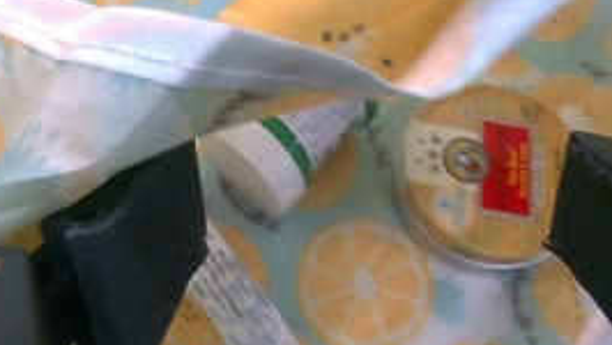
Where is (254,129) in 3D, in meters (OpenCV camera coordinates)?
(-0.016, -0.013, 0.160)

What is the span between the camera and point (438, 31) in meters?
0.087

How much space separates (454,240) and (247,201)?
0.076 meters

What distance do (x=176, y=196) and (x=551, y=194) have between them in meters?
0.136

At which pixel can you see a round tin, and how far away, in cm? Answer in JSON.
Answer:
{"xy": [468, 173], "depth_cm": 17.5}

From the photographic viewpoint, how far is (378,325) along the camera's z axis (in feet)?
0.561

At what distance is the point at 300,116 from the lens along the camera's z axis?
163mm

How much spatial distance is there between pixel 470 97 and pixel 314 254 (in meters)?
0.084

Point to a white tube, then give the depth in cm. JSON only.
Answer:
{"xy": [277, 157], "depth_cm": 16.1}

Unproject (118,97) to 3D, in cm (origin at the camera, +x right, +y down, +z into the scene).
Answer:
(-2.8, -1.1, 7.9)

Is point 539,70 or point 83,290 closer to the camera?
point 83,290

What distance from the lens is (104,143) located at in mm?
80

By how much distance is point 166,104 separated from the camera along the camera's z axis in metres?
0.079

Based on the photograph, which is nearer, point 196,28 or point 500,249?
point 196,28

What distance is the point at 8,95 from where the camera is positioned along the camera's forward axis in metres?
0.205

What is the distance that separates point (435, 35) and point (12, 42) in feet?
0.636

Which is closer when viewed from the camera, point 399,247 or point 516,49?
point 399,247

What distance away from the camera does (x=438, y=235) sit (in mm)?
168

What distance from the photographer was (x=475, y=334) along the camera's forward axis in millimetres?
167
